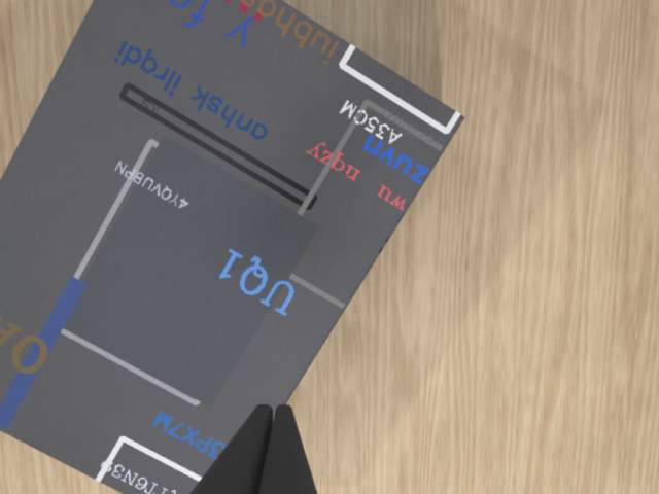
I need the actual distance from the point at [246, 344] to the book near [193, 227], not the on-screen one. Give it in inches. about 1.8 inches
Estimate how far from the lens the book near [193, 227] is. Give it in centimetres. about 20.6 centimetres
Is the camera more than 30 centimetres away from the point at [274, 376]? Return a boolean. false
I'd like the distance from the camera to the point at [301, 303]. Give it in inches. about 8.3 inches
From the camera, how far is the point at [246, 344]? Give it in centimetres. about 21.3 centimetres
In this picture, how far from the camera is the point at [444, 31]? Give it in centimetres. about 23.1 centimetres
